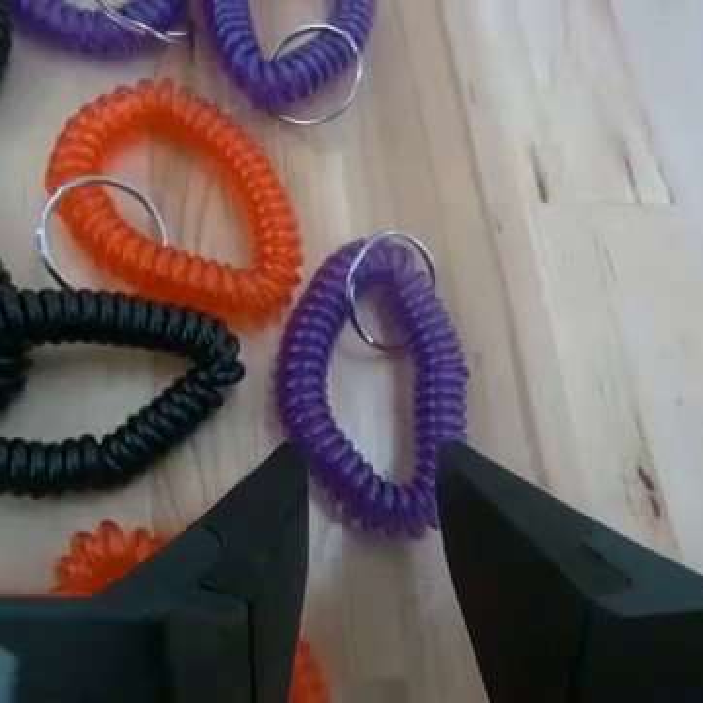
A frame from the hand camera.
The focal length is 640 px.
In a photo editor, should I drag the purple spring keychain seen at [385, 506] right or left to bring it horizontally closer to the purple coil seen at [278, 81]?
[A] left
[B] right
[A]
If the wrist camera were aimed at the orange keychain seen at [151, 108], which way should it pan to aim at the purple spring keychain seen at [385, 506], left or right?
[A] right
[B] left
[A]
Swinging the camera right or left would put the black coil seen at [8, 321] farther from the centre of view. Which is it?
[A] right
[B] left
[A]
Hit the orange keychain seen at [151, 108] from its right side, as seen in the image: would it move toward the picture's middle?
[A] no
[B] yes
[A]
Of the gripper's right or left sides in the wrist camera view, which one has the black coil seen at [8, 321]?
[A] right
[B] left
[B]
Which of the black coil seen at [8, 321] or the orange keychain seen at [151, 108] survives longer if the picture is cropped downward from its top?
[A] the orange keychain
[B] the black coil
[B]
